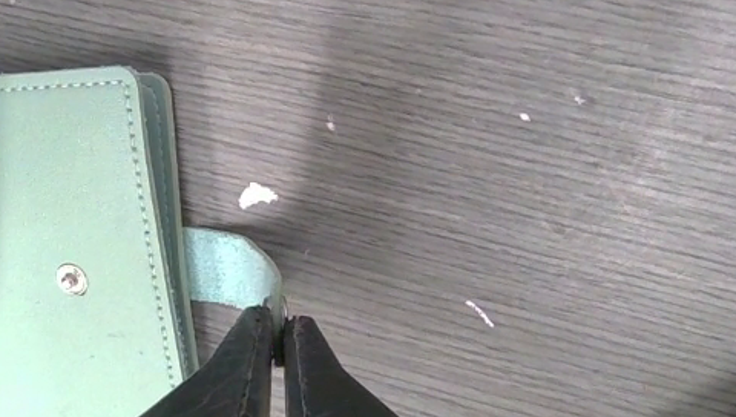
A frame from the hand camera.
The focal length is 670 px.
[request] I'd like the distance from the camera to pixel x=482, y=117. Measure in centimeters.
[reply] 15.9 centimeters.
[request] I want to know how far pixel x=193, y=137 is from the camera. Measure in centimeters.
[reply] 16.9 centimeters.
[request] What distance is pixel x=716, y=121 from the camera at? Measure in centimeters.
[reply] 15.4 centimeters.
[request] Pixel x=433, y=16 from pixel x=193, y=137, distance? Measure in centimeters.
[reply] 6.6 centimeters.
[request] What's the depth of pixel x=313, y=204 in this frame? Measure in centimeters.
[reply] 17.1 centimeters.
[request] Depth to pixel x=676, y=267, please. Measure in centimeters.
[reply] 16.5 centimeters.
[request] What is the direct line distance between pixel x=676, y=267 and pixel x=716, y=121? Measure in centimeters.
[reply] 3.5 centimeters.
[request] What depth does the camera see pixel x=595, y=174 at? Measure in centimeters.
[reply] 16.0 centimeters.
